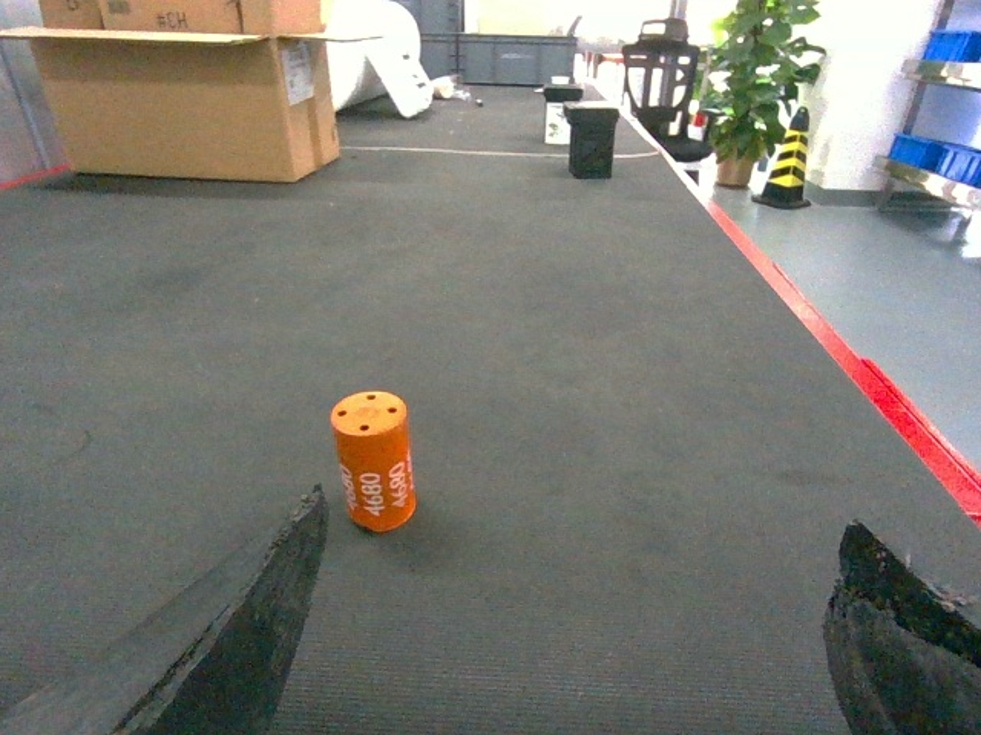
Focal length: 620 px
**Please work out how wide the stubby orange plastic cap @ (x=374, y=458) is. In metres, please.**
Around 0.043 metres across.

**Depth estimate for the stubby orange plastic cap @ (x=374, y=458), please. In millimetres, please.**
I'd say 359 millimetres.

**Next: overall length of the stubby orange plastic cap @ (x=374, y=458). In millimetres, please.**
It measures roughly 91 millimetres.

